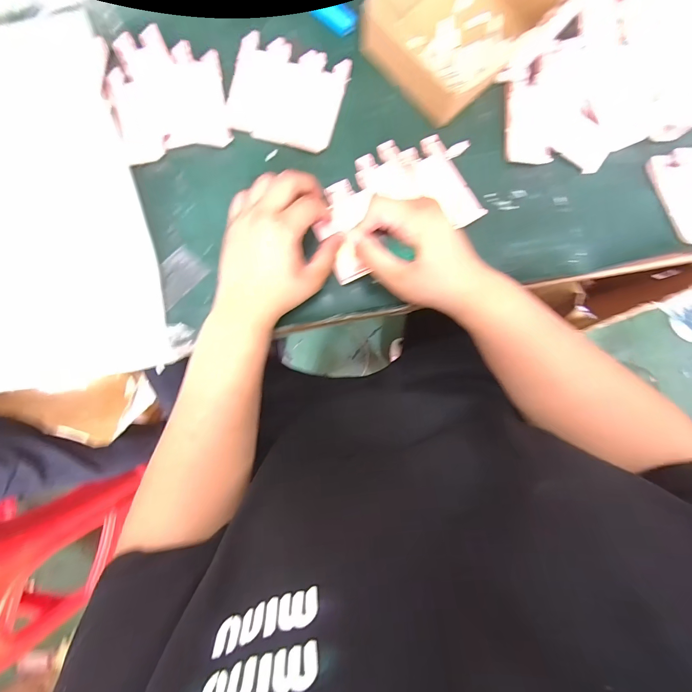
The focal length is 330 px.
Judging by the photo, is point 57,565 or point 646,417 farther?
point 57,565

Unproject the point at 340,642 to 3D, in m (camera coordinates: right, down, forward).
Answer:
(-0.003, 0.153, 0.172)

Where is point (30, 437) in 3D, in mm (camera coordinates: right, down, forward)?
(-525, 153, 552)

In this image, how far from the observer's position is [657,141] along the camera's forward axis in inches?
14.84

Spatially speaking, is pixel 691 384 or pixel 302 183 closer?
pixel 302 183

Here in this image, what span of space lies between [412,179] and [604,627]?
377 millimetres

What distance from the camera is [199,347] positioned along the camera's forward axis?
0.319 m

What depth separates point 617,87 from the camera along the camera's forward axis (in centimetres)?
36.7

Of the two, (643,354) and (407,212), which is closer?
(407,212)

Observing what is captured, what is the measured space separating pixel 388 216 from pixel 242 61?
0.271m

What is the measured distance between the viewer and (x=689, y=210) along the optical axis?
1.176 ft

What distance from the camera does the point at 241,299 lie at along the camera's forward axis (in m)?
0.323

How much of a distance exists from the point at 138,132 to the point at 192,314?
0.674ft

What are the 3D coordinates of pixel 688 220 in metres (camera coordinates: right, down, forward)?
(0.370, -0.135, 0.358)

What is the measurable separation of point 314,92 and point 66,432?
2.213 ft

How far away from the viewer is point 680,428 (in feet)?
0.969

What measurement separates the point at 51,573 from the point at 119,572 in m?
1.257

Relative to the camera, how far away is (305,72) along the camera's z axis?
0.372m

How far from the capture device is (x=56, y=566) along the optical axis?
43.86 inches

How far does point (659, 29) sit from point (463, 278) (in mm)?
382

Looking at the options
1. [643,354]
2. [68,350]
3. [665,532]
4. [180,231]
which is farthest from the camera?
[643,354]

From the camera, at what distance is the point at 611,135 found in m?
0.372

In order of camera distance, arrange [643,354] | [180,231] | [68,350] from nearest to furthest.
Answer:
[180,231] < [68,350] < [643,354]
